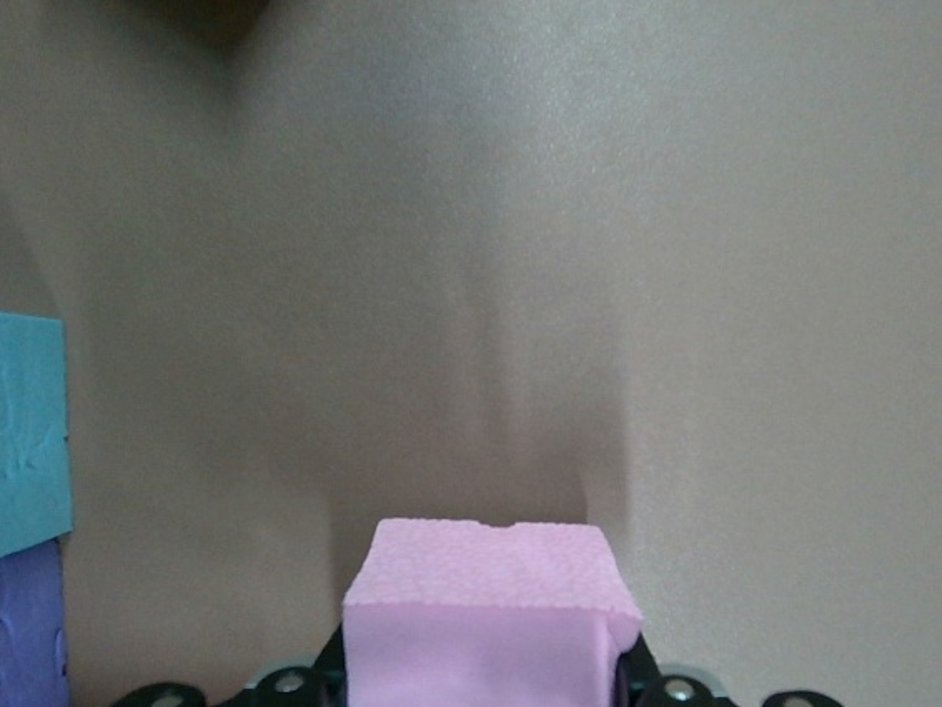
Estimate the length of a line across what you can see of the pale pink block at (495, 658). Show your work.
Real span ~ 5.1 cm
Edge pixels: (347, 658), (614, 658)
Span in the image = 614 - 347 = 267 px
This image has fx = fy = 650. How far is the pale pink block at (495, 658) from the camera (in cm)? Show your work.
Distance = focal length * real span / span in the image = 650 * 5.1 / 267 = 12.4 cm
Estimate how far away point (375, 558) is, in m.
0.145
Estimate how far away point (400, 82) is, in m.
0.178
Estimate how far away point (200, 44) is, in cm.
17.3
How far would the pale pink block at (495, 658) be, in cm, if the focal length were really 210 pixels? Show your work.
Distance = focal length * real span / span in the image = 210 * 5.1 / 267 = 4.0 cm
